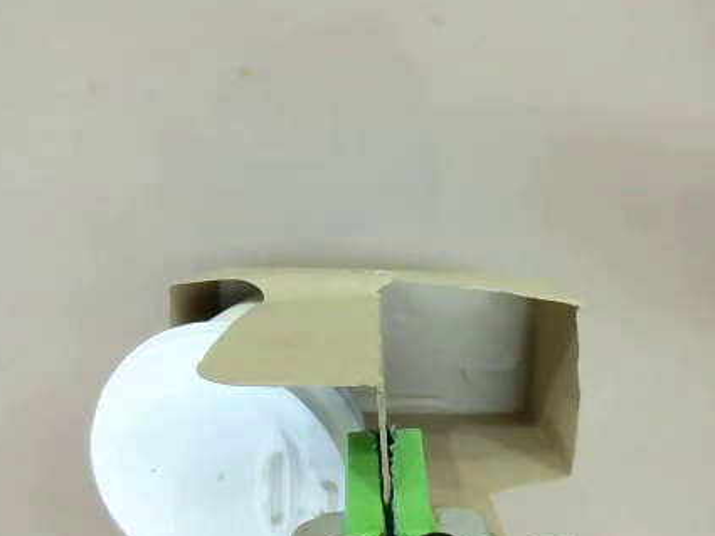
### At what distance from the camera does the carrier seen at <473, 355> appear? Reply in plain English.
Roughly 0.488 meters from the viewpoint.

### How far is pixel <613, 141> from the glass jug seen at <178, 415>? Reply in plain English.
There isn't a glass jug in this view.

